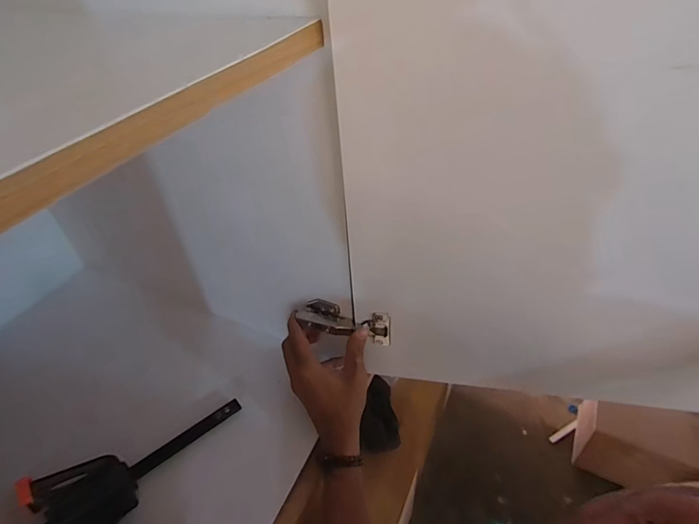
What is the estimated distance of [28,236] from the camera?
2.370 feet

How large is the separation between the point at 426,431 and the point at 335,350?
165.7 centimetres

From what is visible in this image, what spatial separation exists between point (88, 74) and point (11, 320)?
1.750 ft

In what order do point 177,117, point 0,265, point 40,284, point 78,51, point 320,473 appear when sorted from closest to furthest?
1. point 177,117
2. point 78,51
3. point 320,473
4. point 0,265
5. point 40,284

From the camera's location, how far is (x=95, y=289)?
2.811 feet

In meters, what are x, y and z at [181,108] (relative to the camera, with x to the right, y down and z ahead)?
(-0.083, -0.076, 0.202)

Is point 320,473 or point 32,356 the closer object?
point 320,473

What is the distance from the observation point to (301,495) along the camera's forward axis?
18.28 inches

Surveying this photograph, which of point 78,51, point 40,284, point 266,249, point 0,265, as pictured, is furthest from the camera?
point 40,284

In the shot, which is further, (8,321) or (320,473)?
(8,321)

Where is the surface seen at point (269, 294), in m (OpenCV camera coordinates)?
(-0.112, 0.045, 0.571)

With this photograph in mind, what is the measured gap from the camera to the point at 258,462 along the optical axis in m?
0.510

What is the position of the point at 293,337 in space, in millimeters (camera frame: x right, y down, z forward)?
(-69, 94, 505)

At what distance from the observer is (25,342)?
0.729 meters

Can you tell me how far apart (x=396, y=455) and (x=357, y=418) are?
134.4 cm

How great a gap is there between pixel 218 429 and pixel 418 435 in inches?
64.86

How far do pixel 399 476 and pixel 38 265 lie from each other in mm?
1448

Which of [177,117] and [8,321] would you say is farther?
[8,321]

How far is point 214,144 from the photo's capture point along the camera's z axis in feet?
1.605

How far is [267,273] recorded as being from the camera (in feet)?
1.847

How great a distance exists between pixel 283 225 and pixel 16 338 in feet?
1.809

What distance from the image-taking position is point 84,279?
2.744ft

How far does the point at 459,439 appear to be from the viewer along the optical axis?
252.6cm
